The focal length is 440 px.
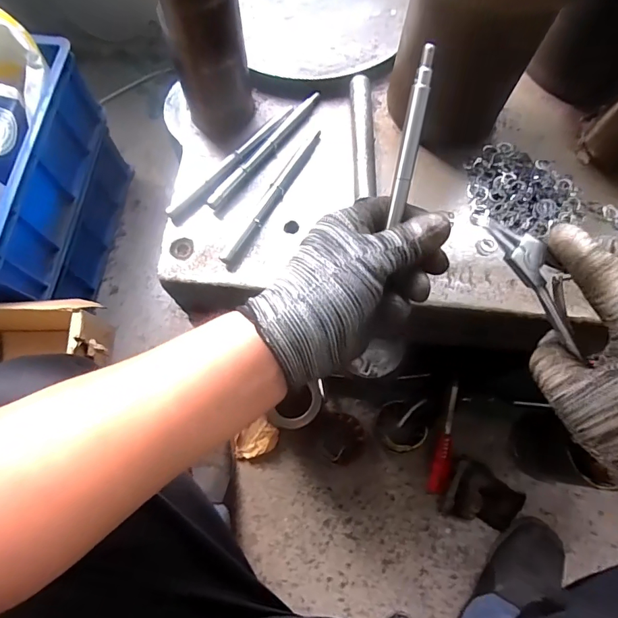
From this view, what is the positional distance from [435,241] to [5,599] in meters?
0.32

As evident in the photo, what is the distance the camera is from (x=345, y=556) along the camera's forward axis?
72.4 cm

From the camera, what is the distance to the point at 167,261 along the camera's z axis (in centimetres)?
40.2

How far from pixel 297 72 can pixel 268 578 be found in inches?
28.46

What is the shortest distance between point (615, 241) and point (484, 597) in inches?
24.37

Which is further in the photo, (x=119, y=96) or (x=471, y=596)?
(x=119, y=96)

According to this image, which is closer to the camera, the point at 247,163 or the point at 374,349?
the point at 247,163

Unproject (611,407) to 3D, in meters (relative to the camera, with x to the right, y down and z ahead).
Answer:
(0.162, 0.053, 0.236)

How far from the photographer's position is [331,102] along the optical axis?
0.46m

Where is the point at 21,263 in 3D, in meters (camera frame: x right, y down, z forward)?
(-0.410, -0.065, 0.628)

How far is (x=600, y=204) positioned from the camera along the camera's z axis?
16.66 inches

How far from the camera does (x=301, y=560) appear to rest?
2.353 feet

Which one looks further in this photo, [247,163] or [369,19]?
[369,19]

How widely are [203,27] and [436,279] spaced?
27.8 cm

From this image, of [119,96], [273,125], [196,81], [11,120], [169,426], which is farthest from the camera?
[119,96]

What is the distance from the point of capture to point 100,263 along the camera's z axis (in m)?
0.87

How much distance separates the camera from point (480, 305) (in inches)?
15.43

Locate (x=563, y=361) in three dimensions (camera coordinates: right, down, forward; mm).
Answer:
(153, 32, 266)

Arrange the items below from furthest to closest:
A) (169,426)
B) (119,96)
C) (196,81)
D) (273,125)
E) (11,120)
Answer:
1. (119,96)
2. (11,120)
3. (273,125)
4. (196,81)
5. (169,426)

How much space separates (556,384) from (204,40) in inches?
13.94

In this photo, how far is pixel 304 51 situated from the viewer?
45.2 centimetres

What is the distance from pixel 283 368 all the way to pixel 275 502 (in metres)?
0.57

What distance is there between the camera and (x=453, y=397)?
75.6cm
